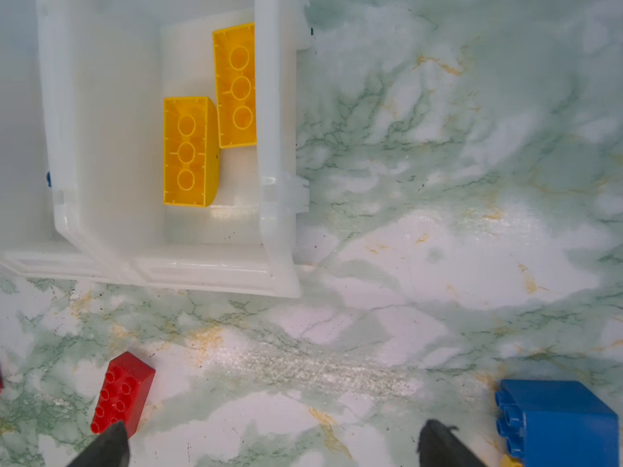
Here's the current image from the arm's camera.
Prompt: If you index the photo as a matrix with rows counted from the top, does the yellow lego at pixel [192, 149] sit in a later row than the small yellow block at pixel [234, 41]? Format: JSON
Response: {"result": "yes"}

Prompt: If a scanner read the photo column by column starting from the left, which would it reach first: the blue block at pixel [557, 426] or the small yellow block at pixel [234, 41]? Format: JSON
Response: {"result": "the small yellow block"}

Prompt: In the camera image, which way should you move to go from the small yellow block at pixel [234, 41] toward the blue block at pixel [557, 426], right or left? Format: JSON
Response: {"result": "right"}

Prompt: If I nudge the yellow lego at pixel [192, 149] horizontally to decrease its separation from the gripper, does it move left or right? Format: JSON
Response: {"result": "right"}

Prompt: If the gripper visits the yellow lego at pixel [192, 149] and then comes home, is the outward part of the trip rightward as seen from the wrist camera? Format: JSON
Response: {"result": "no"}

